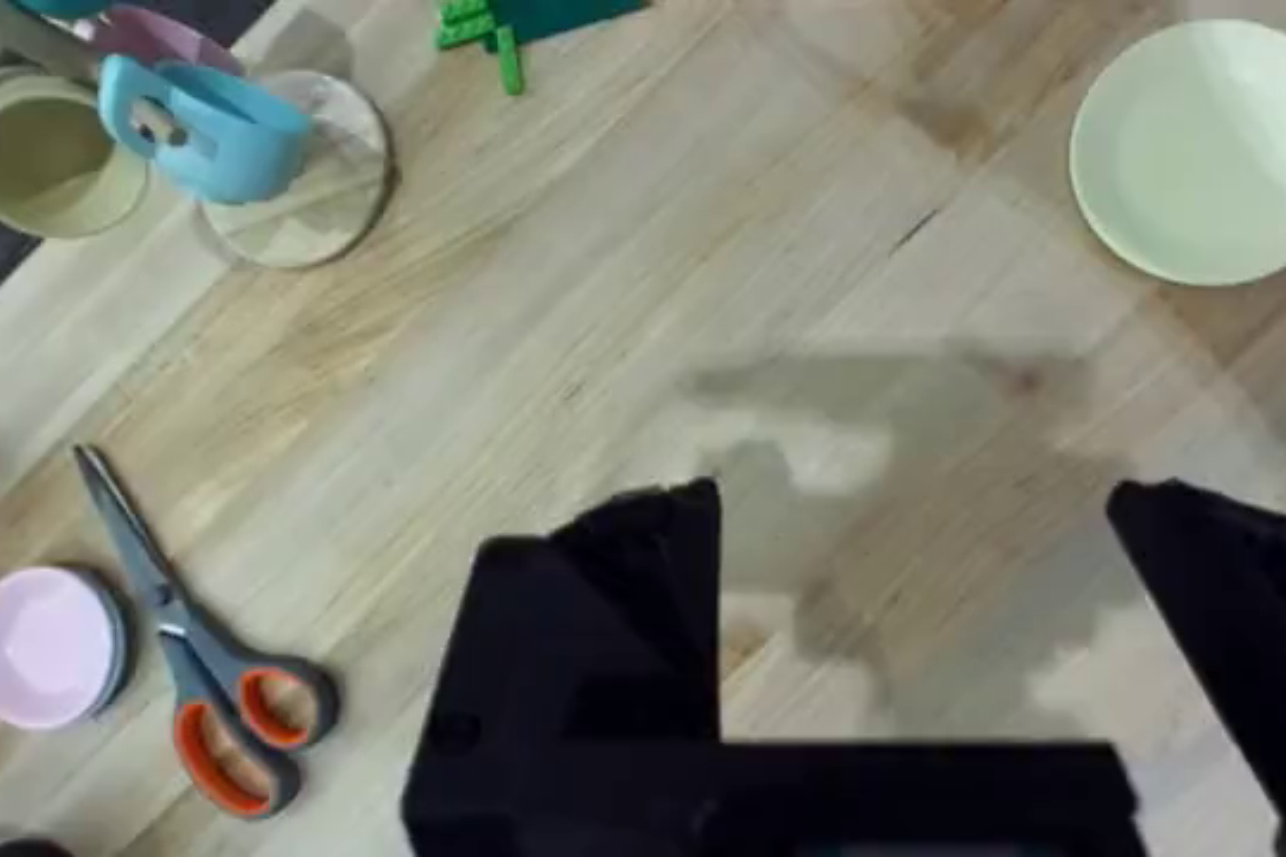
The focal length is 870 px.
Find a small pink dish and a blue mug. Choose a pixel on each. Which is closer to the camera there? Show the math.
Small pink dish: pixel (46, 658), depth: about 43.3 cm
Blue mug: pixel (236, 153), depth: about 32.6 cm
Comparison: 32.6 < 43.3
Closer to the camera: blue mug
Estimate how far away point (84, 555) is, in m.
0.445
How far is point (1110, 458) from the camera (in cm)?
37.4
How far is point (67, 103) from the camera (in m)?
0.308
